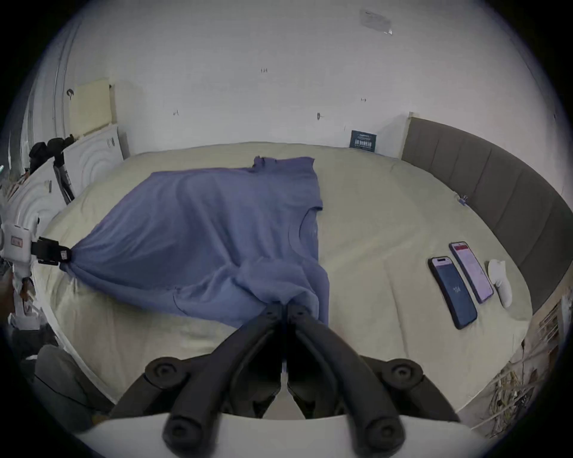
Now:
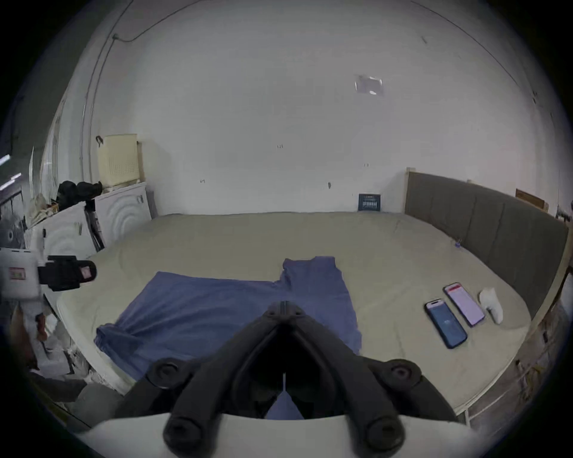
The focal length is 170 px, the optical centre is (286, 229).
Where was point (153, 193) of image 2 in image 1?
[125, 133]
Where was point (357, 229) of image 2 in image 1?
[346, 162]
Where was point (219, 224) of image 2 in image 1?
[188, 155]
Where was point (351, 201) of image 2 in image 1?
[342, 137]
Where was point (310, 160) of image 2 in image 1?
[298, 87]
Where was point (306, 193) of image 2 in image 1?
[291, 123]
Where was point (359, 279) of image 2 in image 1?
[344, 213]
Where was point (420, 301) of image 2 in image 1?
[424, 255]
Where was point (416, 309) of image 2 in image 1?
[419, 264]
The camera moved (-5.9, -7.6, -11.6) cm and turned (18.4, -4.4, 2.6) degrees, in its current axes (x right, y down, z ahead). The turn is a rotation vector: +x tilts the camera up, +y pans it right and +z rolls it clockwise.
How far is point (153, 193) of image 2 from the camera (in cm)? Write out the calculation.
In image 1: (125, 133)
Lens distortion: too large to triangulate
Depth ≈ 130.4 cm
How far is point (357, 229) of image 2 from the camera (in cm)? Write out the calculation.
In image 1: (346, 162)
Lens distortion: too large to triangulate
Depth ≈ 80.5 cm
